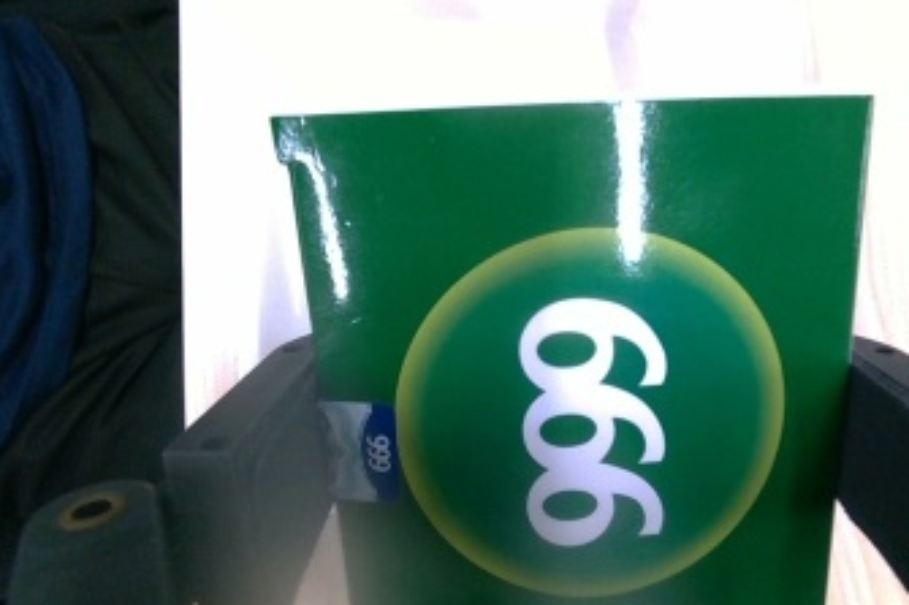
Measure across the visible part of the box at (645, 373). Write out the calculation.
Physical size: about 7.2 cm
Edges: (320, 376), (844, 372)
Size in pixels = sqrt((844 - 320)^2 + (376 - 372)^2) = 524 px
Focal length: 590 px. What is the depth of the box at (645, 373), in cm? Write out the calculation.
Depth = focal length * physical size / size in pixels = 590 * 7.2 / 524 = 8.1 cm
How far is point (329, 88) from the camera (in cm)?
31.4
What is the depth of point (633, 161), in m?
0.073
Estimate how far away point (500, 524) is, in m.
0.084
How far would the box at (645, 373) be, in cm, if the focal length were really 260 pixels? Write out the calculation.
Depth = focal length * physical size / size in pixels = 260 * 7.2 / 524 = 3.6 cm
